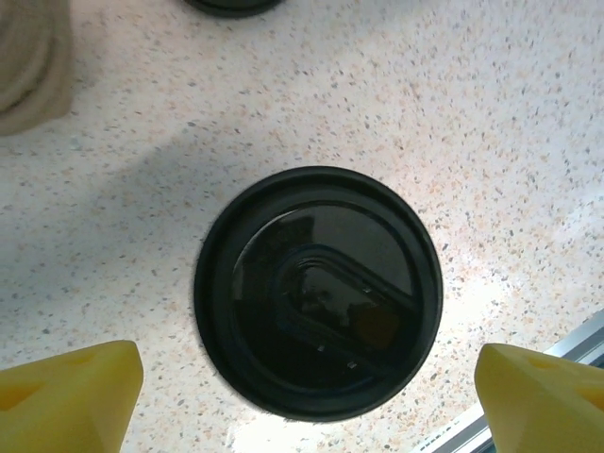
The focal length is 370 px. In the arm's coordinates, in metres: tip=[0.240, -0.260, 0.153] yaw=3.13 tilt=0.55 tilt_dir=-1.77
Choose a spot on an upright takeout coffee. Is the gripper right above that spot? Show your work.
Upright takeout coffee: at (319, 293)
Going straight down, the gripper lands at: (298, 338)
Gap right in the image ≈ 0.006 m
Gap up in the image ≈ 0.014 m
Image right, in the arm's axes = (cos(yaw), sin(yaw)) = (cos(3.13), sin(3.13)) = (-1.000, 0.012)
Image up, in the arm's axes = (-sin(yaw), cos(yaw)) = (-0.012, -1.000)
Move = gap right · image right + gap up · image up = 0.006 · (-1.000, 0.012) + 0.014 · (-0.012, -1.000) = (-0.006, -0.014) m
New position = tip + move = (0.240, -0.260) + (-0.006, -0.014) = (0.234, -0.274) m
Distance to move = √((-0.006)² + (-0.014)²) = 0.015 m
Lined up (within 0.02 m)? 0.015 < 0.02, so yes
